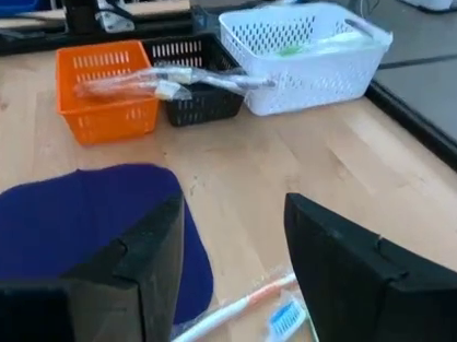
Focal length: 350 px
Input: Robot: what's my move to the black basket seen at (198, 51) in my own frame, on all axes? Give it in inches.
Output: 0.4 inches to the left, 0.2 inches up and 17.6 inches forward to get there.
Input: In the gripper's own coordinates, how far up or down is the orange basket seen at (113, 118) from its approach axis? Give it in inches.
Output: For the arm to point straight at the orange basket seen at (113, 118), its up/down shift in the tool frame is 2.0 inches down.
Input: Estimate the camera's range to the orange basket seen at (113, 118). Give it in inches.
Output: Maybe 15.3 inches.
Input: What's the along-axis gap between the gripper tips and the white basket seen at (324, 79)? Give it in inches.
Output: Roughly 13.5 inches ahead of the tips.
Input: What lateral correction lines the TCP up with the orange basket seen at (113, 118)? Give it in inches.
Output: My estimate is 4.1 inches to the left.
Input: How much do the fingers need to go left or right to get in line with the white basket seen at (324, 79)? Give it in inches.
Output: Just about 5.7 inches to the right.
